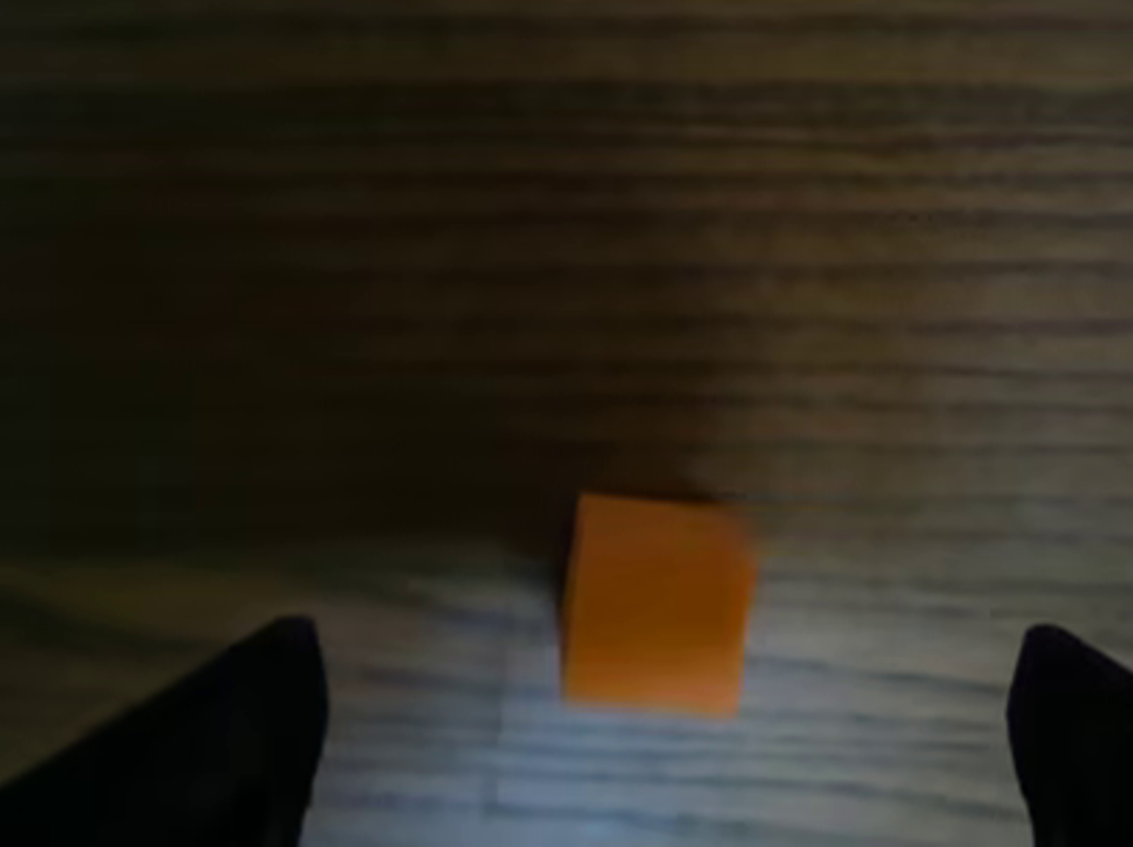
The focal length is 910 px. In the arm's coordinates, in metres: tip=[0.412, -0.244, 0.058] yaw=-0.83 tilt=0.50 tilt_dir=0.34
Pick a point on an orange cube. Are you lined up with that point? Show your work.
Orange cube: pixel (656, 602)
Going straight down, the gripper lands at: (622, 587)
Offset right in the picture ≈ 0.005 m
Offset up in the picture ≈ -0.002 m
Picture right, in the arm's axes = (cos(yaw), sin(yaw)) = (cos(-0.83), sin(-0.83)) = (0.675, -0.738)
Picture up, in the arm's axes = (-sin(yaw), cos(yaw)) = (0.738, 0.675)
Move = offset right × picture right + offset up × picture up = 0.005 × (0.675, -0.738) + (-0.002) × (0.738, 0.675) = (0.002, -0.005) m
Target = tip + move = (0.412, -0.244) + (0.002, -0.005) = (0.414, -0.249) m
Distance to move = √(0.002² + (-0.005)²) = 0.005 m
Lined up (within 0.02 m)? 0.005 < 0.02, so yes
